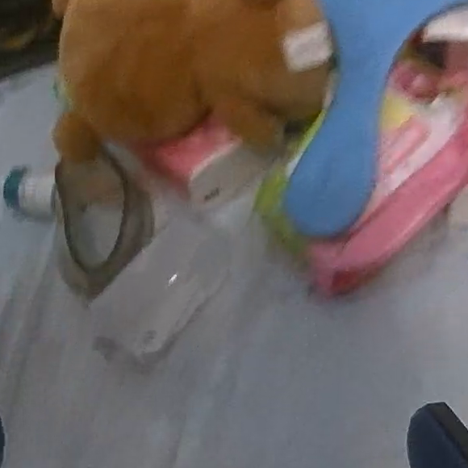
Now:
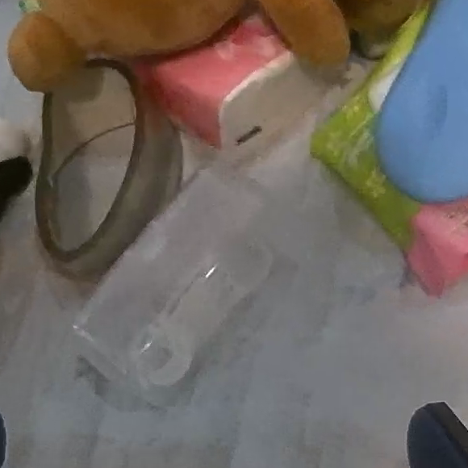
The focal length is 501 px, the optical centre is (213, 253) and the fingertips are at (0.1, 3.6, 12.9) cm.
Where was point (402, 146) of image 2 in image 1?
[300, 201]
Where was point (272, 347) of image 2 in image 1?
[222, 331]
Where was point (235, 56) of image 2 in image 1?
[202, 141]
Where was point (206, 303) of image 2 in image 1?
[179, 302]
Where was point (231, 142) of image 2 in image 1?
[200, 198]
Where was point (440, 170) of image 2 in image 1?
[321, 217]
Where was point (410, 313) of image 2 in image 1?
[315, 310]
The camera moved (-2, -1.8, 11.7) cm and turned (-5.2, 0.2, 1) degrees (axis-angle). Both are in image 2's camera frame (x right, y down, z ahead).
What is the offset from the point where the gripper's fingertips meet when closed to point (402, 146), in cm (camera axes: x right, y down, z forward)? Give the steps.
Match in image 1: (300, 201)
Lens distortion: too large to triangulate
Depth ≈ 17.8 cm
Right of the camera ≈ 7.2 cm
Down from the camera ≈ -4.1 cm
From the fingertips = (right, down, depth) - fingertips = (7.2, -4.1, 17.8) - (0.1, 3.6, 12.9) = (7.1, -7.7, 4.9) cm
Between the fingers? no
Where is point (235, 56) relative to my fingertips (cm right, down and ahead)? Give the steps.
Match in image 1: (202, 141)
Lens distortion: too large to triangulate
Depth ≈ 21.1 cm
Right of the camera ≈ 1.0 cm
Down from the camera ≈ -8.8 cm
From the fingertips = (right, down, depth) - fingertips = (1.0, -8.8, 21.1) - (0.1, 3.6, 12.9) = (0.9, -12.4, 8.2) cm
Between the fingers? no
